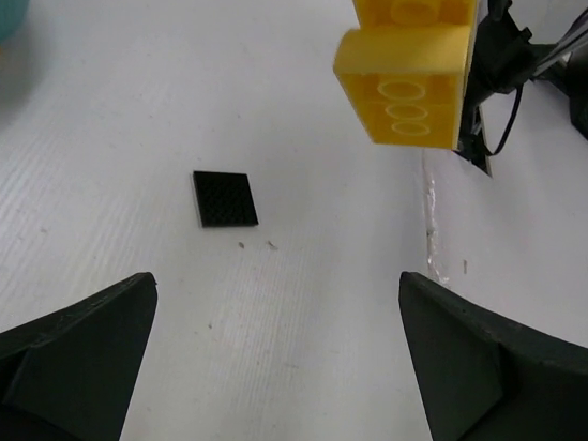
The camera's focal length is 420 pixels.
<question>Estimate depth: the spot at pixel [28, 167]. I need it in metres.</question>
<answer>0.270 metres</answer>
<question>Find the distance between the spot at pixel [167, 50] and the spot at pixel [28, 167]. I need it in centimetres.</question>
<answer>16.9 centimetres</answer>
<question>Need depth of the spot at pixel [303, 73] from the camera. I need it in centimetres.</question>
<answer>46.7 centimetres</answer>
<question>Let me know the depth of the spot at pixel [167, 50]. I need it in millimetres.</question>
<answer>377 millimetres</answer>
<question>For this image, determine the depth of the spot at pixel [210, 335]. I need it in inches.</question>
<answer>11.3 inches</answer>
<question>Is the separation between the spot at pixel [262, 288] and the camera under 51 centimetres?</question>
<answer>Yes</answer>
